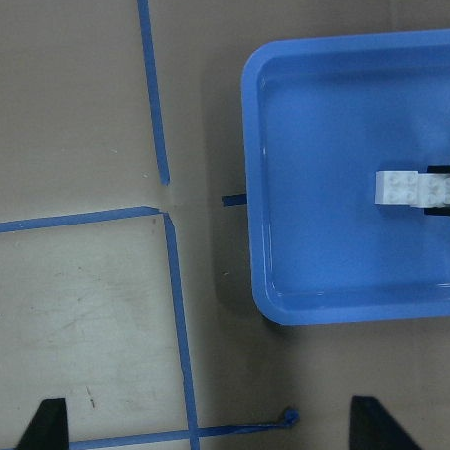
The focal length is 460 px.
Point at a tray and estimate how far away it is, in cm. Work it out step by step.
Position in the image: (332, 126)
Opposite edges: (364, 35), (380, 319)
Size in pixels = √((380 − 364)² + (319 − 35)²) = 284 px
Physical size ≈ 26.6 cm
Distance from the camera = focal length × physical size / size in pixels = 460 × 26.6 / 284 = 43.1 cm
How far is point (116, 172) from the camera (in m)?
0.466
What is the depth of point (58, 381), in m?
0.487
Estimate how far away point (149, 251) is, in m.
0.473
